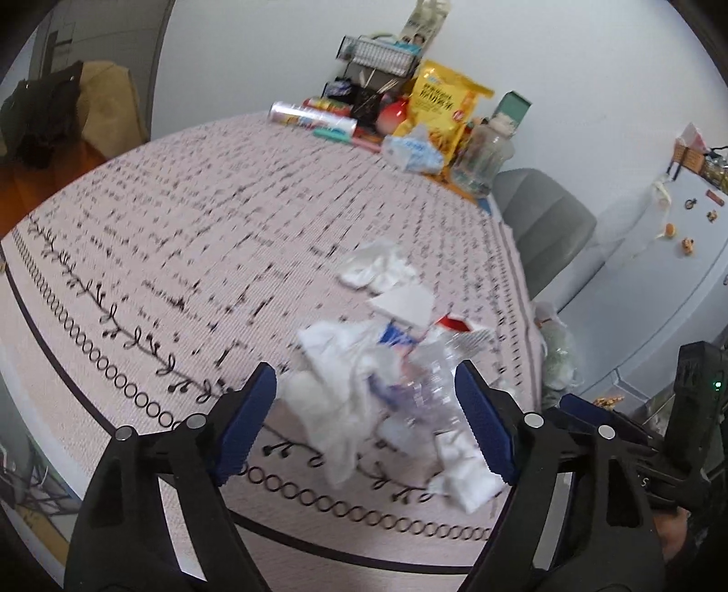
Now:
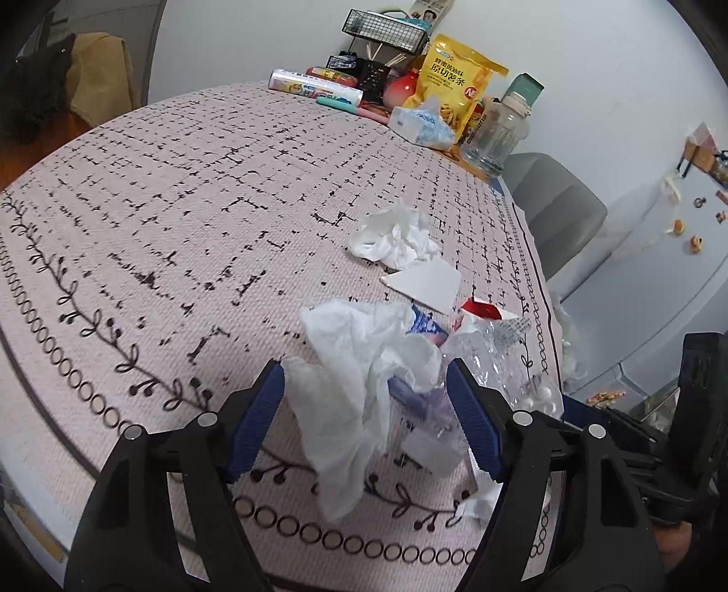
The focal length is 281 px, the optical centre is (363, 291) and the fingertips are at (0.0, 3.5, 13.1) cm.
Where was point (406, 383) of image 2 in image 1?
[381, 383]
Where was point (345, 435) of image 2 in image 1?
[334, 424]
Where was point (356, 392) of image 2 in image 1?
[342, 389]
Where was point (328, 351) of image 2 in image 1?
[319, 358]
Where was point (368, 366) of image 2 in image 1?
[351, 368]
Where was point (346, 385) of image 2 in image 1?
[334, 383]
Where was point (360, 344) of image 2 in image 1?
[346, 353]
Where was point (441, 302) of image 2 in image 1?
[417, 319]
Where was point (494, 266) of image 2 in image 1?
[472, 285]
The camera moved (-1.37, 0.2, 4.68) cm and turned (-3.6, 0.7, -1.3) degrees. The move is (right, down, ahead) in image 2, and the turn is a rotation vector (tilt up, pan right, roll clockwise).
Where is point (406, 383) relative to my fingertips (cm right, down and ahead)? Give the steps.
In image 1: (381, 383)
Lens distortion: small
With the camera's turn undone = (381, 383) rotated by (3.6, -0.7, 1.3) degrees = (375, 364)
Parallax in x = 375 − 406 = -31 px
Pixels from centre = 375 − 363 = 12 px
Depth = (focal length × move right − pixels from centre × move ahead) ÷ parallax = (281 × (-1.37) − 12 × 4.68) ÷ (-31) = (-384.97 − 56.16) ÷ (-31) = -441.13 ÷ (-31) = 14.2 cm
Right of the camera ≈ 2.3 cm
Down from the camera ≈ 4.9 cm
From the fingertips = (right, down, depth) − fingertips = (2.3, 4.9, 14.2) − (0.0, 3.5, 13.1) = (2.3, 1.4, 1.1) cm
Is that point where the fingertips would close? maybe
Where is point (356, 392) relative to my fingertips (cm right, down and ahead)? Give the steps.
In image 1: (342, 389)
Lens distortion: small
With the camera's turn undone = (342, 389) rotated by (3.6, -0.7, 1.3) degrees = (337, 369)
Parallax in y = 369 − 392 = -23 px
Pixels from centre = 369 − 291 = 78 px
Depth = (focal length × move down − pixels from centre × move ahead) ÷ parallax = (281 × 0.2 − 78 × 4.68) ÷ (-23) = (56.2 − 365.04) ÷ (-23) = -308.84 ÷ (-23) = 13.4 cm
Right of the camera ≈ -0.4 cm
Down from the camera ≈ 5.0 cm
From the fingertips = (right, down, depth) − fingertips = (-0.4, 5.0, 13.4) − (0.0, 3.5, 13.1) = (-0.4, 1.5, 0.3) cm
Is that point where the fingertips would close? maybe
